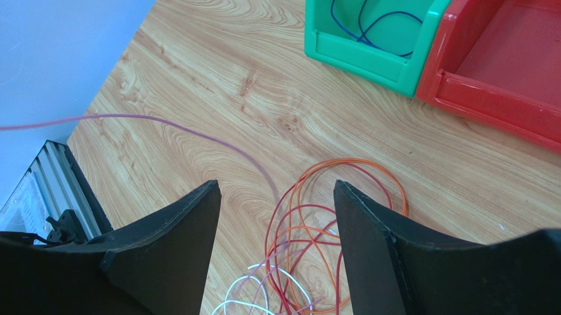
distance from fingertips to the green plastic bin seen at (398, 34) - 8.9 inches
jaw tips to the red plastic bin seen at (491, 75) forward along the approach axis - 4.6 inches
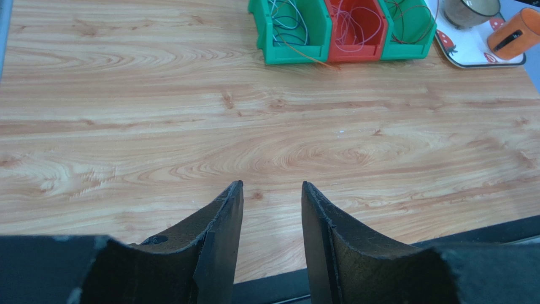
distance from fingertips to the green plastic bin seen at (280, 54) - 15.2 inches
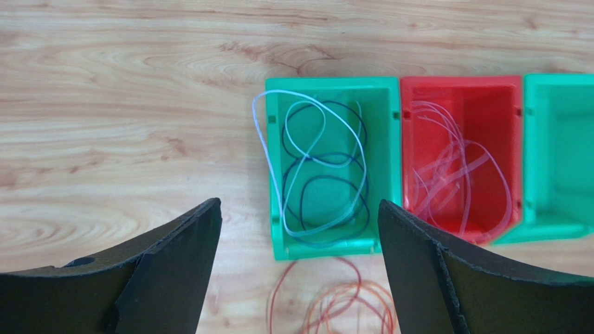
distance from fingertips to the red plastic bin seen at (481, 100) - 11.0 inches
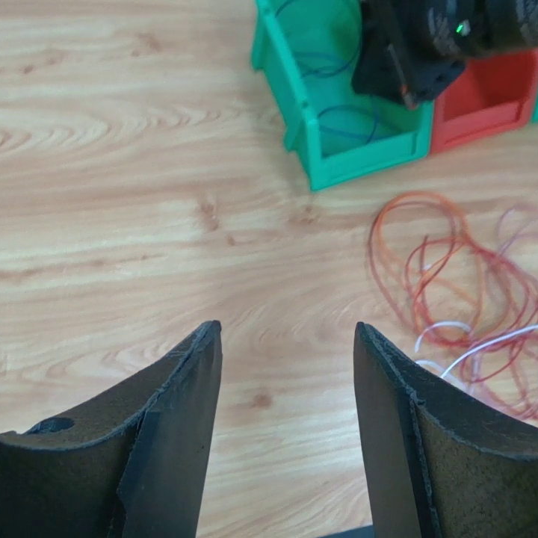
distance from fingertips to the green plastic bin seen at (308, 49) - 16.5 inches
